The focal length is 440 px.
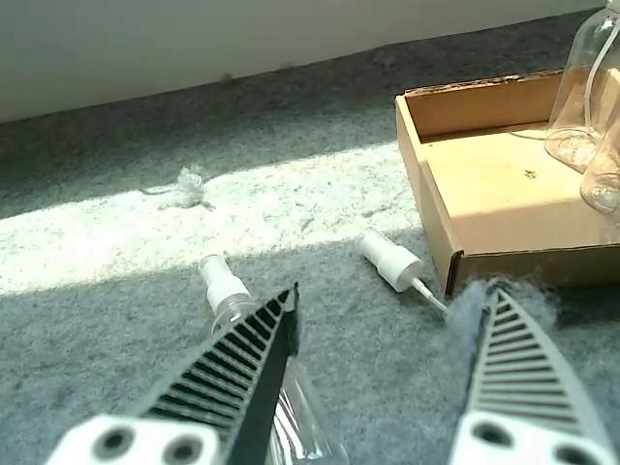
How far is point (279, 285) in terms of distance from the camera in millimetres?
273

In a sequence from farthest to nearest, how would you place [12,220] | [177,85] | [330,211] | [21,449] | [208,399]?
[177,85] → [12,220] → [330,211] → [21,449] → [208,399]

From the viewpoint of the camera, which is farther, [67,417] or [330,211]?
[330,211]

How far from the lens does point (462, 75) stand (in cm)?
40.1

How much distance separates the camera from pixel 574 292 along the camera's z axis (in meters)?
0.244

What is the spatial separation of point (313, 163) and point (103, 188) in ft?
0.571

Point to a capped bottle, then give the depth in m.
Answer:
(228, 292), 0.243 m

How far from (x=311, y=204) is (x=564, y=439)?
256 millimetres

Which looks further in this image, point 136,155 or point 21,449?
point 136,155

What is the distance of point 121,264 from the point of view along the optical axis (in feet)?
0.991

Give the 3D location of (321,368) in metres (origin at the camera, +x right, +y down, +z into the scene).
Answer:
(0.006, 0.073, 0.235)

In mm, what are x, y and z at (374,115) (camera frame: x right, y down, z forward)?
(56, -100, 377)

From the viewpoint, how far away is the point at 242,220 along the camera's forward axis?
0.316m

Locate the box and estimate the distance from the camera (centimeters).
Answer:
(436, 203), 24.4 centimeters

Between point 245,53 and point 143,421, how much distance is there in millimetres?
417

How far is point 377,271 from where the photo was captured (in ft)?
0.888

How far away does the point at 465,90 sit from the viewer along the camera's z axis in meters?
0.320

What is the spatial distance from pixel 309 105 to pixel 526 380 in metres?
0.350

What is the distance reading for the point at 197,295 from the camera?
27.6 centimetres
